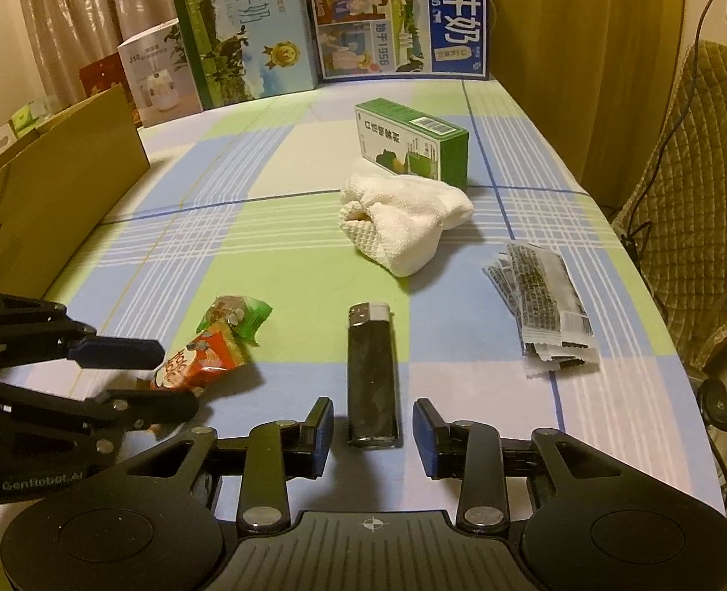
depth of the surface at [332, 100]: 50.7 centimetres
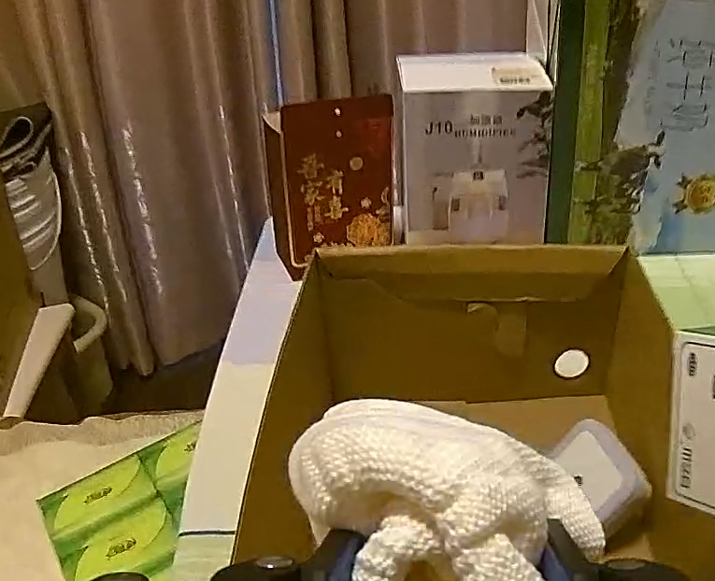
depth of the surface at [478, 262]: 45.2 centimetres
